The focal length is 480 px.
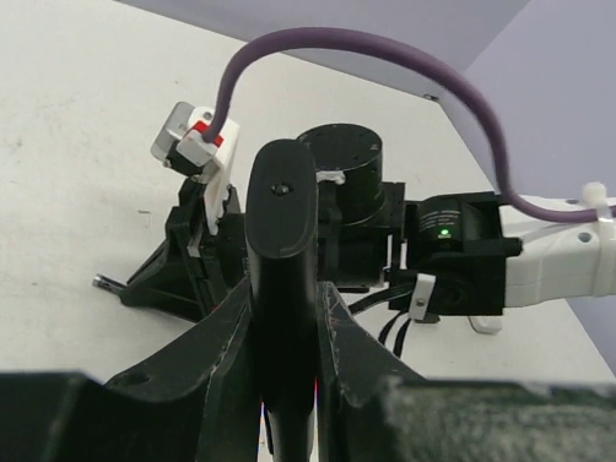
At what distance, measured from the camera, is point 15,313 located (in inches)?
13.70

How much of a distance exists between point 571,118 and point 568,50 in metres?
0.126

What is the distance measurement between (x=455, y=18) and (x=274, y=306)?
966mm

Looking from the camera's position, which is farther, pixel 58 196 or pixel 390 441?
pixel 58 196

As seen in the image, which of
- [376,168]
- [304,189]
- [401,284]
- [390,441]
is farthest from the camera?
[401,284]

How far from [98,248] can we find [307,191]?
14.45 inches

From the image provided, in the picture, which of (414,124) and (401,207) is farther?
(414,124)

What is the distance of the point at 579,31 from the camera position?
2.831ft

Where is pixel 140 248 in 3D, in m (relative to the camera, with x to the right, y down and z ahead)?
(-0.152, 0.016, 0.437)

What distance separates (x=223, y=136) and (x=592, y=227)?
9.12 inches

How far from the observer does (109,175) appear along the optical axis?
0.466m

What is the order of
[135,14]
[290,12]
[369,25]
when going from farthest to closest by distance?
[369,25] > [290,12] > [135,14]

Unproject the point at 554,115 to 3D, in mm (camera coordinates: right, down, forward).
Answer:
(459, -215, 896)

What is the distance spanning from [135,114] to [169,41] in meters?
0.172

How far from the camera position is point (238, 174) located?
0.567 m

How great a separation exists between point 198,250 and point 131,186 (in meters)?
0.192

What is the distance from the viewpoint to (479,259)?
0.294 m

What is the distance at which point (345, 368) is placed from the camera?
0.080 meters

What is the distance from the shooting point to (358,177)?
11.03 inches

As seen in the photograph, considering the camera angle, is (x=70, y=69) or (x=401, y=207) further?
(x=70, y=69)

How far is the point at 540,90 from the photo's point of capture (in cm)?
91.7

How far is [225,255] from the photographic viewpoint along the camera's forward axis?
0.328 metres

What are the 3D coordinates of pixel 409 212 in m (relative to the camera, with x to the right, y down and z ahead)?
(0.073, -0.013, 0.350)
